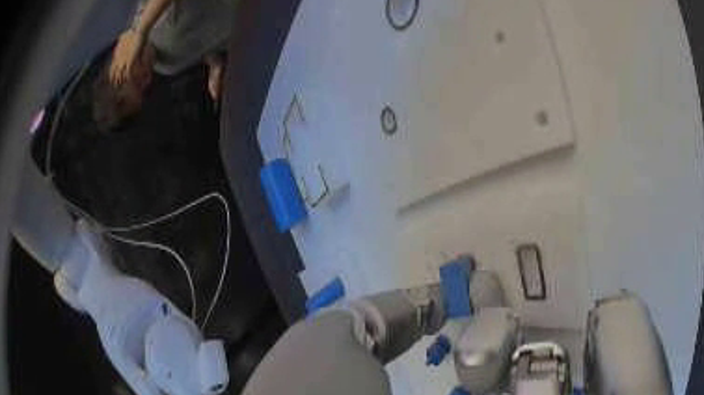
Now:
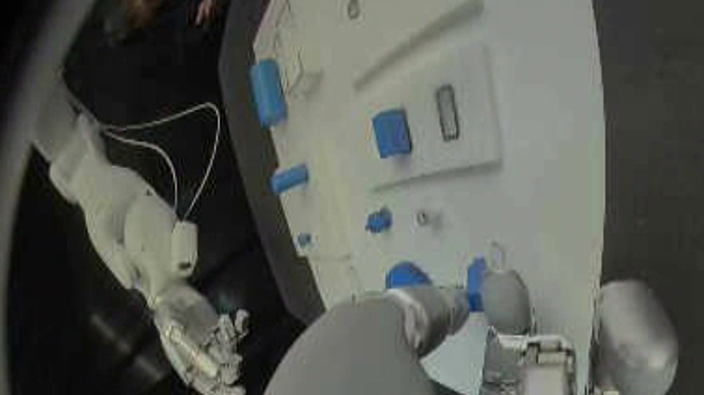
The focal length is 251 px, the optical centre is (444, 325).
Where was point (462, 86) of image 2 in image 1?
[551, 248]
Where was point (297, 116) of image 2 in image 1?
[323, 227]
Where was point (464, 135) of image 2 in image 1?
[552, 297]
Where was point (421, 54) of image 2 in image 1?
[490, 192]
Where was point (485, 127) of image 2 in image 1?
[577, 293]
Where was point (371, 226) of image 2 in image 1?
[433, 361]
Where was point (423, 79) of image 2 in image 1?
[496, 225]
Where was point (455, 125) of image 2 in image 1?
[541, 287]
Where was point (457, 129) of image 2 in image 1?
[543, 291]
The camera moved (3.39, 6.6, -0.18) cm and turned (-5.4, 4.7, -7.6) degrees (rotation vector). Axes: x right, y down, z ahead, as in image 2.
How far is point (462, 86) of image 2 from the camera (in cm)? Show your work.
Match in image 1: (551, 248)
Lens distortion: too large to triangulate
Depth by eye ≈ 10.7 cm
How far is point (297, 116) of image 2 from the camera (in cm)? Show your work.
Match in image 1: (323, 227)
Lens distortion: too large to triangulate
Depth by eye ≈ 21.0 cm
